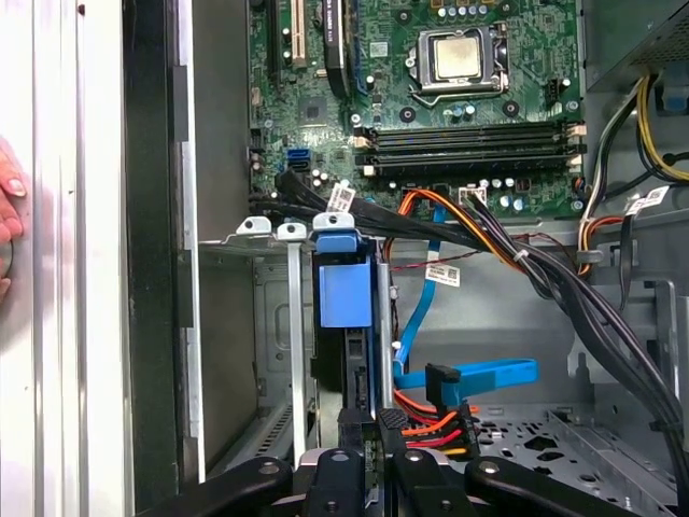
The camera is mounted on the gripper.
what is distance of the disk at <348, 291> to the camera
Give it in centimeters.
It's roughly 18.1 cm from the lens.
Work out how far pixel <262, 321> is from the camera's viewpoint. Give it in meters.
The camera is 0.339 m from pixel <262, 321>.
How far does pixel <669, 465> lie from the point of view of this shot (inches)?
9.2 in, roughly.
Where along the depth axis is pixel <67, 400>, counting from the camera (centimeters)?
The depth is 36.3 cm.
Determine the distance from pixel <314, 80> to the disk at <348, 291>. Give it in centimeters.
Best guess: 21.5 cm.
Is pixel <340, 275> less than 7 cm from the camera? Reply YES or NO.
NO
